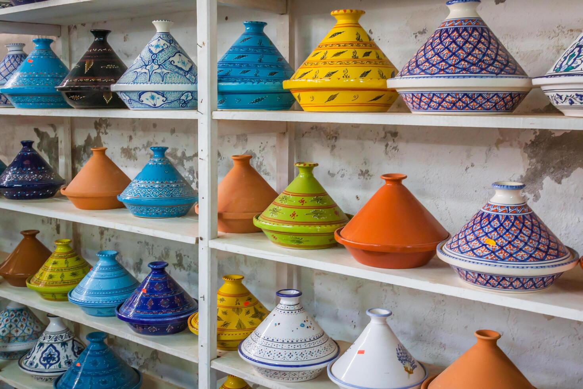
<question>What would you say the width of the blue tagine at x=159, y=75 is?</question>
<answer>The blue tagine at x=159, y=75 has a width of 0.8 ft.</answer>
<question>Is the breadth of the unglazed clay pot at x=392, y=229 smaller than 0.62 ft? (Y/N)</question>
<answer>N.</answer>
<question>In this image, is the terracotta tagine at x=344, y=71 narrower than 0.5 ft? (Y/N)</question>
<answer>N.</answer>
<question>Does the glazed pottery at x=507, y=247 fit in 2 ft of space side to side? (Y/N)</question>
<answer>Y.</answer>
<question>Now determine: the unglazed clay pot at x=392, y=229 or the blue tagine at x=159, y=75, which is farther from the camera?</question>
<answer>Between the unglazed clay pot at x=392, y=229 and the blue tagine at x=159, y=75, the object deeper in the scene is the blue tagine.</answer>
